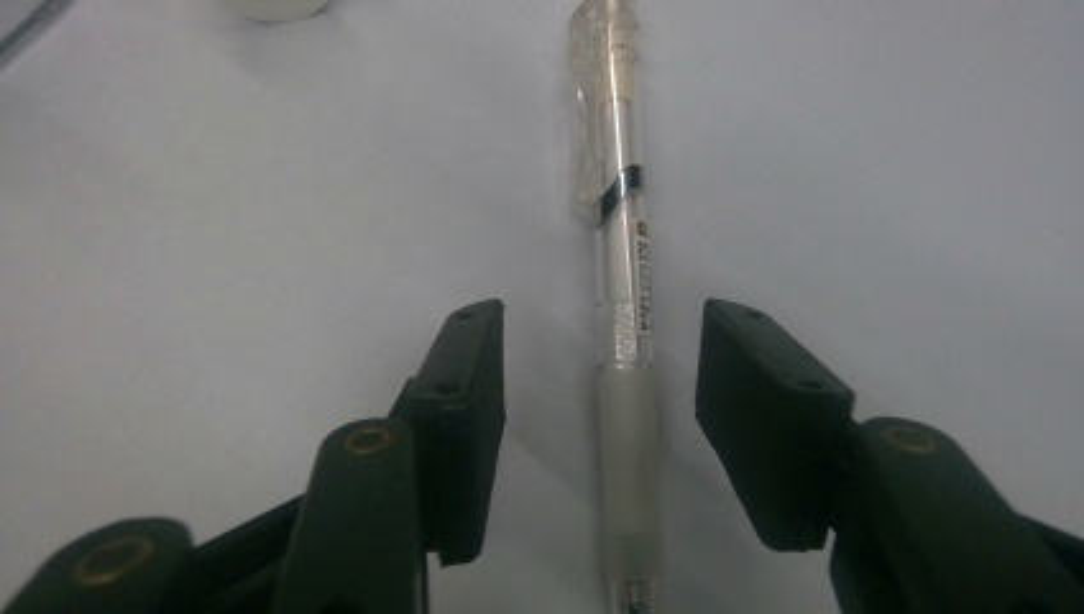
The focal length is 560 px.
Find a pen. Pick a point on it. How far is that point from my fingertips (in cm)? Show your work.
Where the fingertips would meet: pixel (585, 339), depth ≈ 11.2 cm
Pen: pixel (635, 579), depth ≈ 10.2 cm
Forward = object depth - fingertip depth = 10.2 - 11.2 = -1.0 cm
Right of the fingertips ≈ 0.8 cm
Down from the fingertips ≈ 4.4 cm
Total distance = √(forward² + right² + down²) = √((-1.0)² + 0.8² + 4.4²) = 4.6 cm
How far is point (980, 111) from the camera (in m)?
0.13
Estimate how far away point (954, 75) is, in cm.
13.5
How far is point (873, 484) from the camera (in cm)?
6.2
